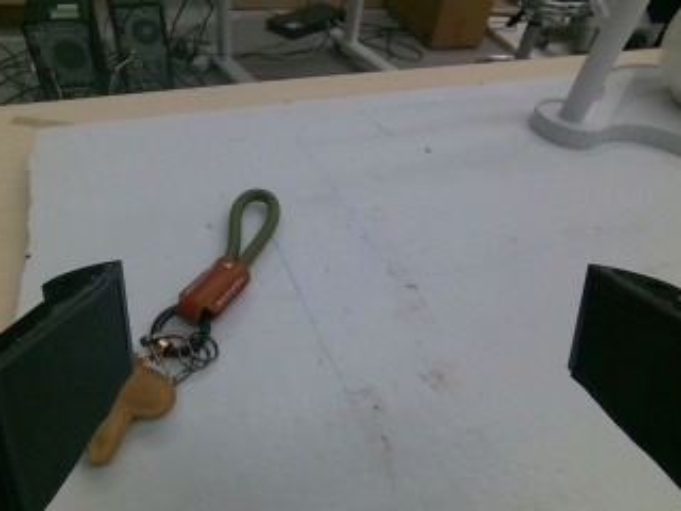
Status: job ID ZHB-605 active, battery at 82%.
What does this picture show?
A keychain with a cord loop lies on a pale, slightly stained surface between two dark gripper fingers, with cables and equipment in the background.
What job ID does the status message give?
The job ID is ZHB-605.
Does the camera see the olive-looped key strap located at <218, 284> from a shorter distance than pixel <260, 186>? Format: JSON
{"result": true}
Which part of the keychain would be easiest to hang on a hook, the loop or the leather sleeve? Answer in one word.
Loop
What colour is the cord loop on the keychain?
Olive green
